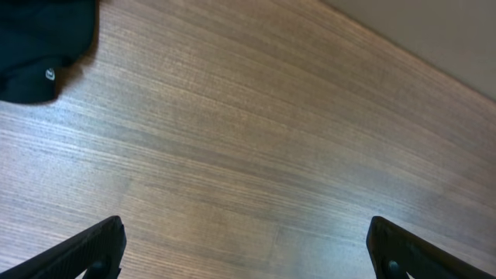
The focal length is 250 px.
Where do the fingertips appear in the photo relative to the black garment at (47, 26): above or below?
below
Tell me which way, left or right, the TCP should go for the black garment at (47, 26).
left
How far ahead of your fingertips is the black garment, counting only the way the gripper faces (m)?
0.171 metres
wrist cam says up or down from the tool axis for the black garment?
up
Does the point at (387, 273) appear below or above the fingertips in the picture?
below
